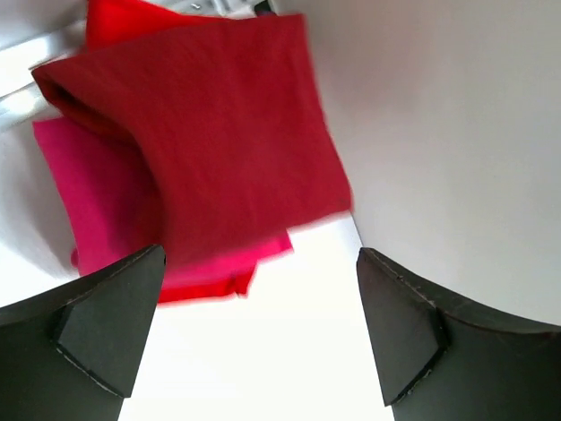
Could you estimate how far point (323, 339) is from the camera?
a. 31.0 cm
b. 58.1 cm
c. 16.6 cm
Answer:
b.
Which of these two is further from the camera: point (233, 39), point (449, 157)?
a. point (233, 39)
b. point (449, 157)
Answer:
b.
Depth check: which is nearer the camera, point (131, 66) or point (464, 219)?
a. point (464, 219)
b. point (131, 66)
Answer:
b.
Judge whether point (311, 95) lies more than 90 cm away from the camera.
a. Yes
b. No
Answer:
b.
